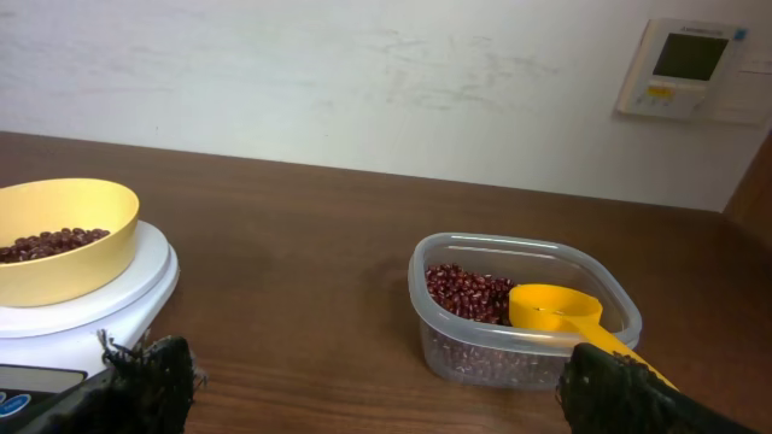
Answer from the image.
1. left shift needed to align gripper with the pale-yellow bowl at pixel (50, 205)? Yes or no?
yes
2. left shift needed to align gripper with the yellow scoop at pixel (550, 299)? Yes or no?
no
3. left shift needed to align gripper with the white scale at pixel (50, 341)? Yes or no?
yes
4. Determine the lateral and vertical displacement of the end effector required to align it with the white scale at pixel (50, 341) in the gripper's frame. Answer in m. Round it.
The alignment correction needed for the white scale at pixel (50, 341) in the gripper's own frame is 0.22 m left and 0.11 m down.
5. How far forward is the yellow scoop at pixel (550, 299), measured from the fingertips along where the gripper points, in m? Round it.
0.19 m.
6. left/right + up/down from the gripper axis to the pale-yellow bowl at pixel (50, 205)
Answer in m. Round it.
It's 0.28 m left and 0.05 m down in the gripper's frame.
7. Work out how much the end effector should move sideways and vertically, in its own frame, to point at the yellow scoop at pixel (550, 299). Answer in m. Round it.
In the gripper frame, pointing the fingers straight at the yellow scoop at pixel (550, 299) calls for a shift of 0.14 m right and 0.12 m down.
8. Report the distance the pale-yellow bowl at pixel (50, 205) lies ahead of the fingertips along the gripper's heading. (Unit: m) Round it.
About 0.22 m, forward only.
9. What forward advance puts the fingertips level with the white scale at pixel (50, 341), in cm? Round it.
Something like 13 cm.
